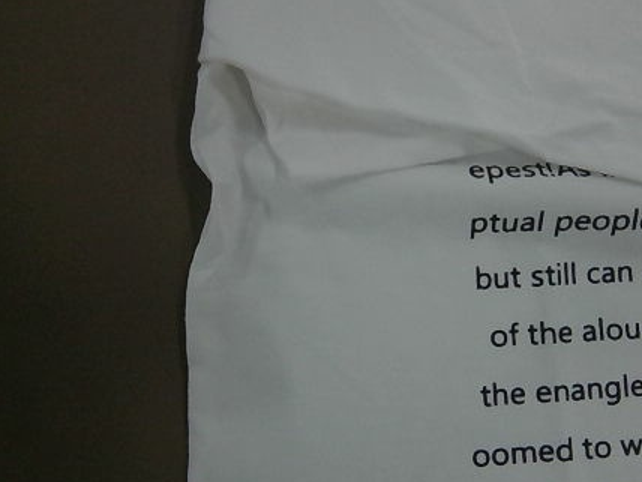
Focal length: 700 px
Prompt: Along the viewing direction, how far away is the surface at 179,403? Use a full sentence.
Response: The distance between the lens and the surface at 179,403 is 25.8 centimetres.

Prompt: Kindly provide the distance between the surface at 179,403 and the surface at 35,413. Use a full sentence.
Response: The segment joining the surface at 179,403 and the surface at 35,413 has a length of 5.1 centimetres.

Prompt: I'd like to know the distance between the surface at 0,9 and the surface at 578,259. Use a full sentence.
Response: The estimated distance from the surface at 578,259 to the surface at 0,9 is 24.1 centimetres.

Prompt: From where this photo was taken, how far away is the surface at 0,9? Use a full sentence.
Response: The distance between the lens and the surface at 0,9 is 27.1 centimetres.

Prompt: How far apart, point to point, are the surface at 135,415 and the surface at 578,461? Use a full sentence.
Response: A string stretched from the surface at 135,415 to the surface at 578,461 would measure 16.8 centimetres.

